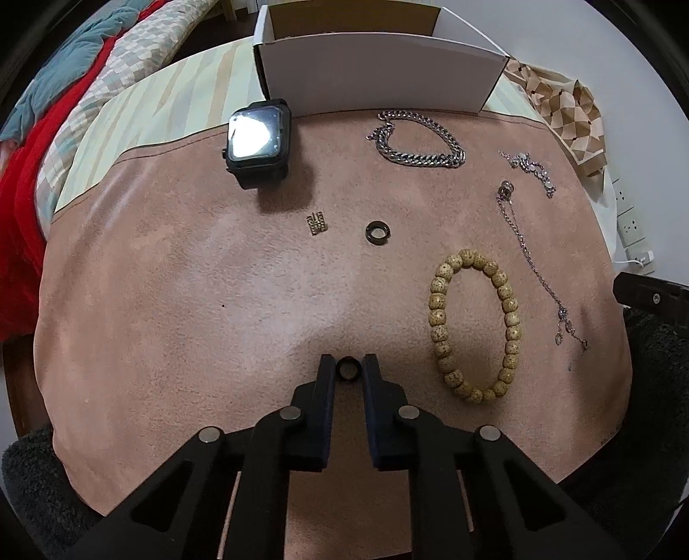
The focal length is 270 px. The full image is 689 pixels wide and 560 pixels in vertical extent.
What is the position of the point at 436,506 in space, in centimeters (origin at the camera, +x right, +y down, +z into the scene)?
(2.0, 4.7, 4.1)

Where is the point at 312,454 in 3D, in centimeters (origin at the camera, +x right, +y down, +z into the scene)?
(-1.0, 4.6, 6.4)

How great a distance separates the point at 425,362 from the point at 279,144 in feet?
0.437

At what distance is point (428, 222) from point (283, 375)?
4.72 inches

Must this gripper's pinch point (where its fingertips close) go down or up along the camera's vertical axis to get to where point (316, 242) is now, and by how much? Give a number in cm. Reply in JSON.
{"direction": "up", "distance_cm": 6.3}

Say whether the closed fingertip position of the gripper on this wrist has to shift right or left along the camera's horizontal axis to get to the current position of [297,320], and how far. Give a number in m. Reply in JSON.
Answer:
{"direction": "left", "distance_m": 0.025}

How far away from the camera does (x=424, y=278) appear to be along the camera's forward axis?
0.142 m

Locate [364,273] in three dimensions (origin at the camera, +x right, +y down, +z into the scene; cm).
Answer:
(1.0, -1.0, 14.1)

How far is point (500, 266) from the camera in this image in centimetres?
14.5

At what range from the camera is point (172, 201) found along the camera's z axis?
5.84 inches

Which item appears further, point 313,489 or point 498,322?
point 498,322

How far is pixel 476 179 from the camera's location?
0.521 feet

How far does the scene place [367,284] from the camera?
0.460 ft

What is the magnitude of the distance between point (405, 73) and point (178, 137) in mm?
186

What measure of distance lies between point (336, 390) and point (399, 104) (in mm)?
207

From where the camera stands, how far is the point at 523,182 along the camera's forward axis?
16.2cm

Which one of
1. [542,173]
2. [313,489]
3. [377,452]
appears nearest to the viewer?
[377,452]

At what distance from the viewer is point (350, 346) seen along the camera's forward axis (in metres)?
0.133

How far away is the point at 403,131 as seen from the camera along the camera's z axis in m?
0.165

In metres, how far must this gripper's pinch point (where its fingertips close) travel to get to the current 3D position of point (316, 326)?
0.024

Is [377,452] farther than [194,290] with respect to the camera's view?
No

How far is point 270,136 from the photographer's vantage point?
110 millimetres

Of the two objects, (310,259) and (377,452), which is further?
(310,259)

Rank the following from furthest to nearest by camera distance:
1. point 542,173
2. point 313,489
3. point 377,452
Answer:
point 542,173 > point 313,489 > point 377,452

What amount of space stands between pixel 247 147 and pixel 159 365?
0.133 meters

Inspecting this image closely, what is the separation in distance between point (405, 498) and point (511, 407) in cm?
8.3

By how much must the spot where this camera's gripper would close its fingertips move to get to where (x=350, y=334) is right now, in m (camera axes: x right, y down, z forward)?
(0.002, -0.014, 0.004)
